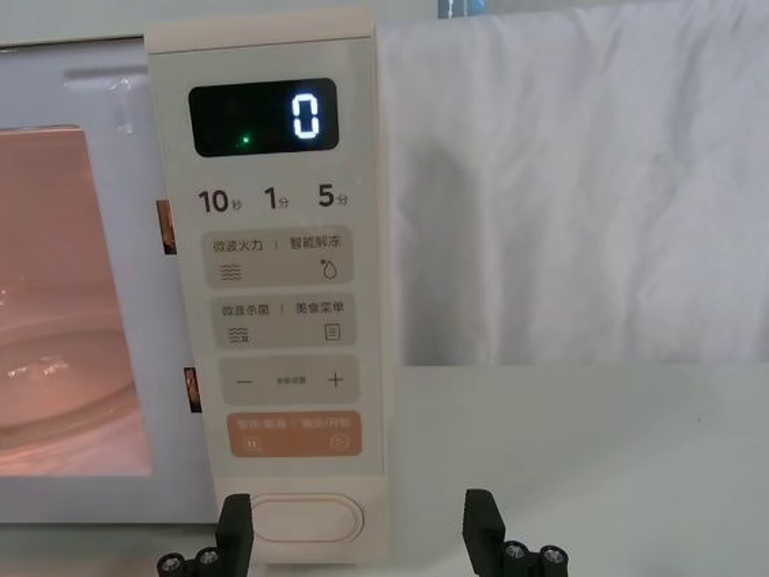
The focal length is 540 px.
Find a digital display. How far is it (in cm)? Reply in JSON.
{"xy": [262, 116], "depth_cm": 19.0}
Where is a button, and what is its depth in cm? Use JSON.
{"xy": [283, 517], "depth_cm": 25.3}
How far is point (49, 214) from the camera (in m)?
0.499
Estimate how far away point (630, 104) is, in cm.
48.1
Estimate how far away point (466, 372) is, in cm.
48.2
